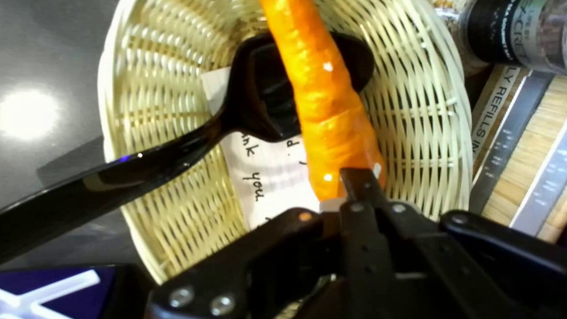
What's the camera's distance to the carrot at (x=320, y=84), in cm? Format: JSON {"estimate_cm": 15.8}
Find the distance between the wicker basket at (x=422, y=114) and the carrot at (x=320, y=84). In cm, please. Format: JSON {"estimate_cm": 6.5}
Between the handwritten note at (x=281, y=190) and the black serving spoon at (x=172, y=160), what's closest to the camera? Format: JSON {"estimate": "black serving spoon"}
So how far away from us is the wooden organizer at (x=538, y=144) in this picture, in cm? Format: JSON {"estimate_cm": 18.8}
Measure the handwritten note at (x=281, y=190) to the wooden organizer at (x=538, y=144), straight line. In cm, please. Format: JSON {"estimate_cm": 14.0}
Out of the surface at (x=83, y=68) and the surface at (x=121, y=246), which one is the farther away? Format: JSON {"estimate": "surface at (x=121, y=246)"}
